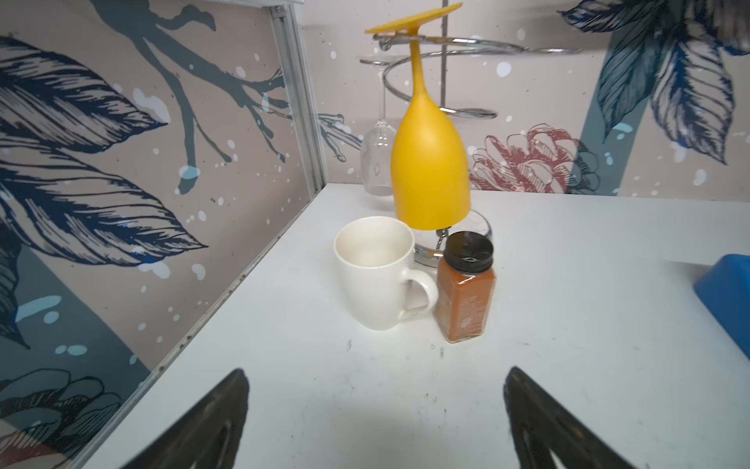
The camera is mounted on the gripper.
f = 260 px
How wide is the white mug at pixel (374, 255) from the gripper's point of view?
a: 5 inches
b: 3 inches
b: 3 inches
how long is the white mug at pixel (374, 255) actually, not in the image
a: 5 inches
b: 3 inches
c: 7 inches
a: 5 inches
